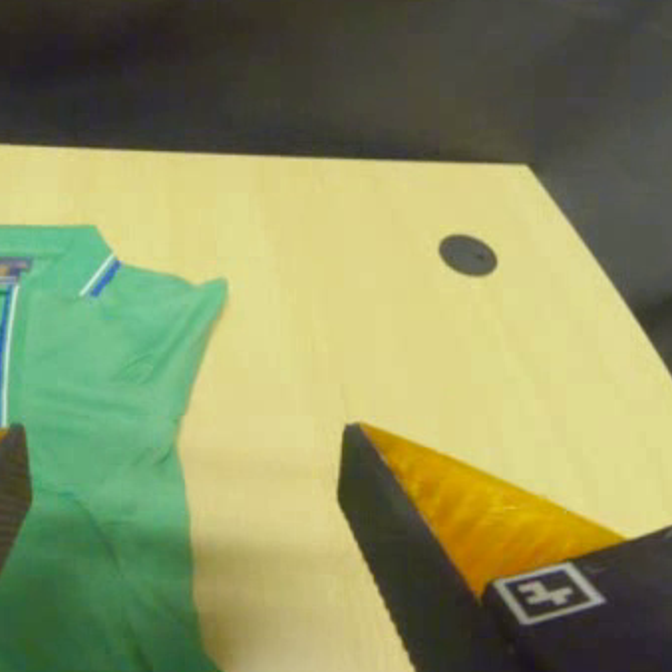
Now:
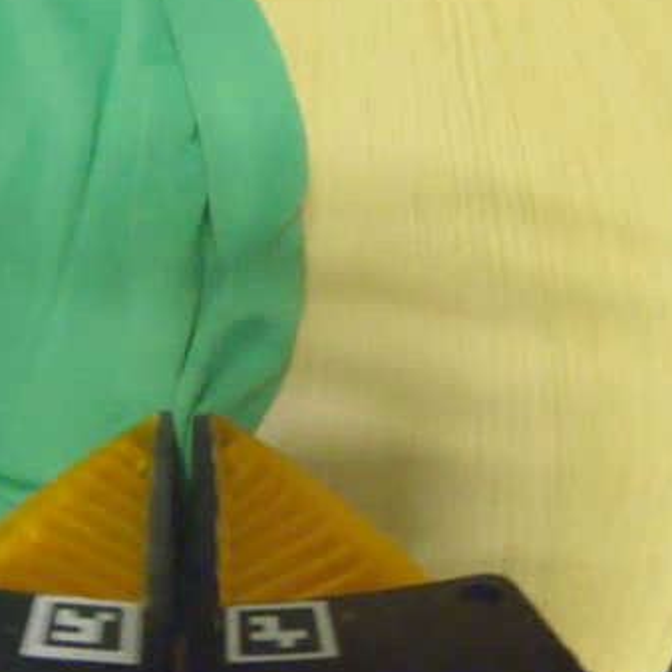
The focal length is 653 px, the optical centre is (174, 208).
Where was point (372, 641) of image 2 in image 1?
on the gripper
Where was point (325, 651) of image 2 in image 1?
on the gripper
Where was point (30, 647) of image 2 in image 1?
on the gripper
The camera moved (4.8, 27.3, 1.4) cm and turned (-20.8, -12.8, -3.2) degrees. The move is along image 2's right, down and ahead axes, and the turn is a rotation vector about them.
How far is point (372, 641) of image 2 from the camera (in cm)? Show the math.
Match in image 1: it moves with the camera, so can't triangulate
Depth by eye ~ 6.1 cm
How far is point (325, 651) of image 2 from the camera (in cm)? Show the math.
Match in image 1: it moves with the camera, so can't triangulate
Depth by eye ~ 6.0 cm
